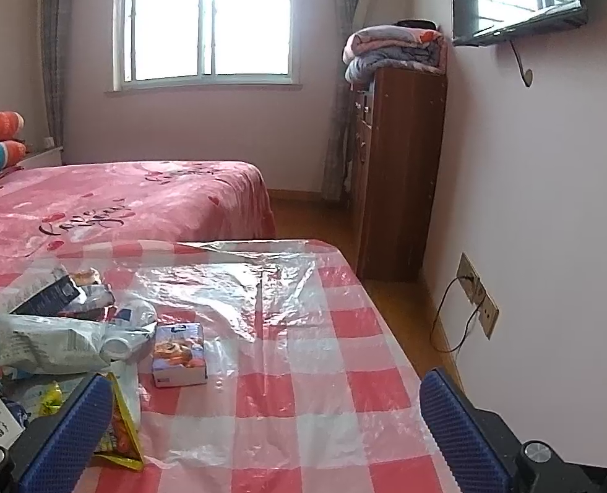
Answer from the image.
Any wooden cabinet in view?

yes

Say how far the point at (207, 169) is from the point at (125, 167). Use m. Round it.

0.5 metres

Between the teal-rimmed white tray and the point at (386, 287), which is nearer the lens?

This photo doesn't show any teal-rimmed white tray.

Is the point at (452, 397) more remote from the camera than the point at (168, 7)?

no

